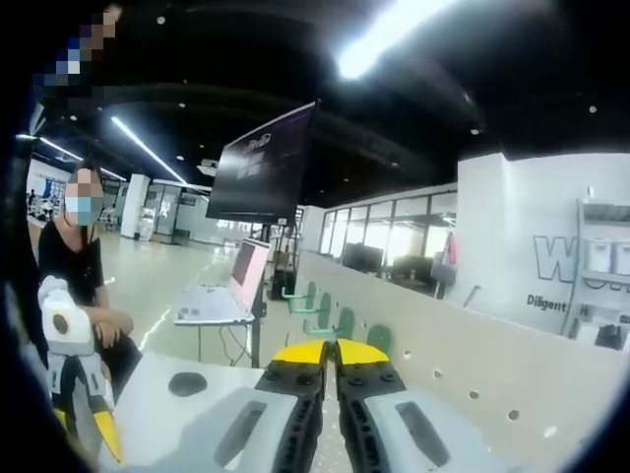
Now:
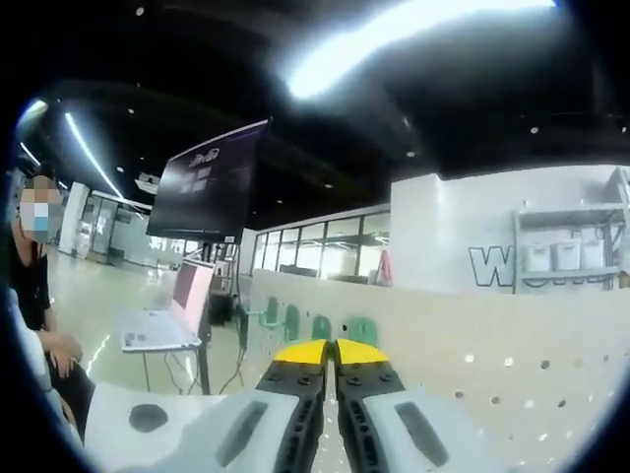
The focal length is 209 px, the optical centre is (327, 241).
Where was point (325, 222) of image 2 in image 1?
[393, 200]
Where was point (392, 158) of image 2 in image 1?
[456, 134]
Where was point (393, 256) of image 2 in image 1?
[458, 239]
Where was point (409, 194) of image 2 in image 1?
[476, 174]
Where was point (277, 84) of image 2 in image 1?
[324, 65]
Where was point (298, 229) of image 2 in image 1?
[367, 207]
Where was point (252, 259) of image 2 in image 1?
[320, 236]
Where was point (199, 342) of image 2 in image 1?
[252, 318]
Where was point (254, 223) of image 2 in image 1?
[321, 201]
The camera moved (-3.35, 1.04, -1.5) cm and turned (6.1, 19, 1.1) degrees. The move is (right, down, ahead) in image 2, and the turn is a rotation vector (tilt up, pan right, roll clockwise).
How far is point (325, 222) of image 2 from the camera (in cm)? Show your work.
Same point in image 1: (393, 200)
Lens distortion: small
Without the rotation = (393, 200) rotated by (-6.1, -19, -1.1) degrees = (321, 224)
Disparity in x = 321 - 325 = -4 px, too small to triangulate
Depth by eye ≈ 471.7 cm
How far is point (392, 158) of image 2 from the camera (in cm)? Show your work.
Same point in image 1: (456, 134)
Lens distortion: too large to triangulate
Depth by eye ≈ 250.1 cm
